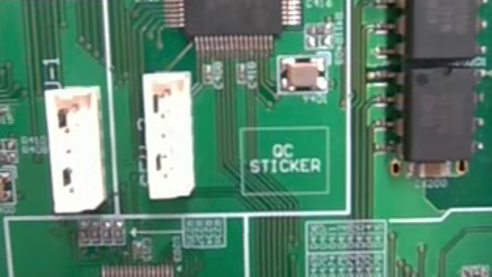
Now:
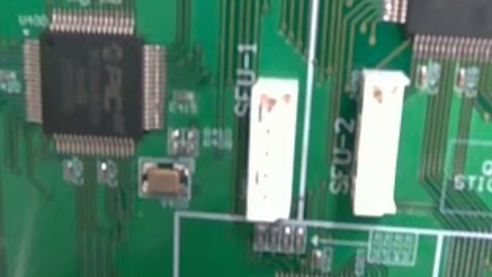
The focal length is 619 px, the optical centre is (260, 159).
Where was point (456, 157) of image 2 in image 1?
[248, 143]
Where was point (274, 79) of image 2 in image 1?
[76, 86]
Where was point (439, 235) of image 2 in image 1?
[244, 217]
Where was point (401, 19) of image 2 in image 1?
[180, 24]
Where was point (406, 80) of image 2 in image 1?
[191, 77]
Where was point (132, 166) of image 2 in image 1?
out of view
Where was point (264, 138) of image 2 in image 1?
[65, 137]
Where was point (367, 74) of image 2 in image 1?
[156, 75]
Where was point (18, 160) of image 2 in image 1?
out of view
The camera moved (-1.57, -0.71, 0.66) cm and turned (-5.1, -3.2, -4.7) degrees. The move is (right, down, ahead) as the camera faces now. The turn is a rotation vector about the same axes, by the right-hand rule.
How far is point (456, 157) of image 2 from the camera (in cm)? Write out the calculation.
Same point in image 1: (248, 143)
Lens distortion: small
Without the rotation = (248, 143) rotated by (5.1, 3.2, 4.7) degrees = (286, 88)
Parallax in x = 286 - 456 = -170 px
Pixels from centre = 286 - 260 = 26 px
Depth = (focal length × move right - pixels from centre × move ahead) / parallax = (619 × (-1.57) - 26 × 0.66) / (-170) = (-971.83 - 17.16) / (-170) = -988.99 / (-170) = 5.8 cm
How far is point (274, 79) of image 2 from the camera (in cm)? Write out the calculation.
Same point in image 1: (76, 86)
Lens distortion: small
Without the rotation = (76, 86) rotated by (5.1, 3.2, 4.7) degrees = (119, 17)
Parallax in x = 119 - 274 = -155 px
Pixels from centre = 119 - 260 = -141 px
Depth = (focal length × move right - pixels from centre × move ahead) / parallax = (619 × (-1.57) - (-141) × 0.66) / (-155) = (-971.83 - (-93.06)) / (-155) = -878.77 / (-155) = 5.7 cm
